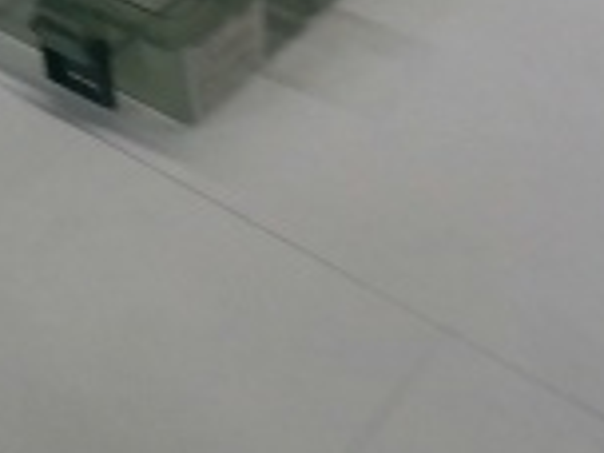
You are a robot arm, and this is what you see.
From the viewpoint of this photo, point column 17, row 41 is 0.30 m away.
The camera's distance to point column 149, row 268 comes out to 0.24 m.
The camera's distance to point column 439, row 101 comes out to 0.28 m.
From where the picture was taken, point column 347, row 343 is about 0.22 m away.
